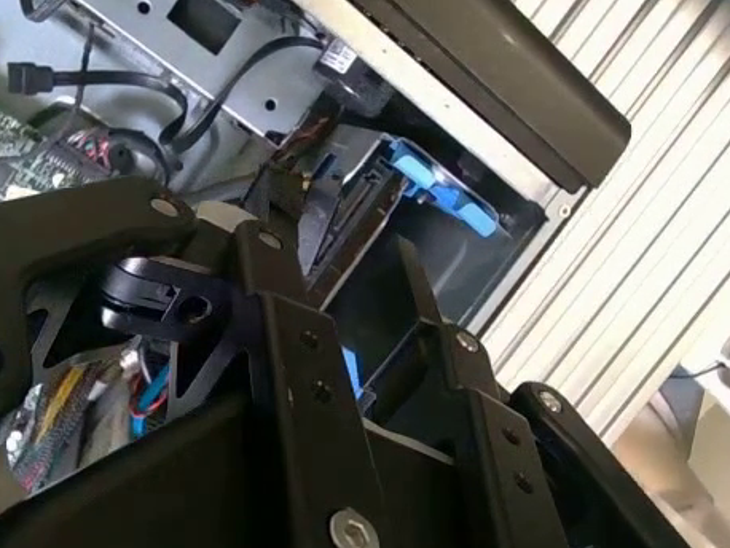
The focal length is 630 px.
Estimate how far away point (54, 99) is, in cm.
32.1
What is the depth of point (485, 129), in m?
0.212
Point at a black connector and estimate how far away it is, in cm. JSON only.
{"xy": [27, 77], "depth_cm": 27.8}
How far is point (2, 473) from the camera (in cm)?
6.5
